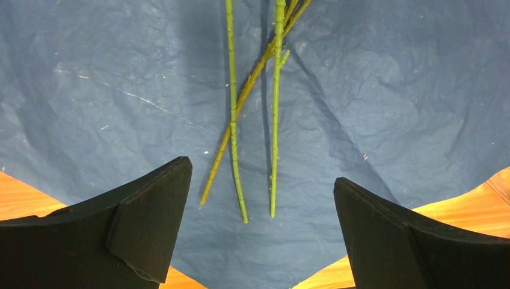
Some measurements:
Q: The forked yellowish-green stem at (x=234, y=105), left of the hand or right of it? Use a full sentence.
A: To reach the forked yellowish-green stem at (x=234, y=105), the hand has to go left.
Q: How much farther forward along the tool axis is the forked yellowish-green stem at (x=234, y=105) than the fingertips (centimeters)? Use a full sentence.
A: The axial distance from the jaws to the forked yellowish-green stem at (x=234, y=105) is 9.7 cm.
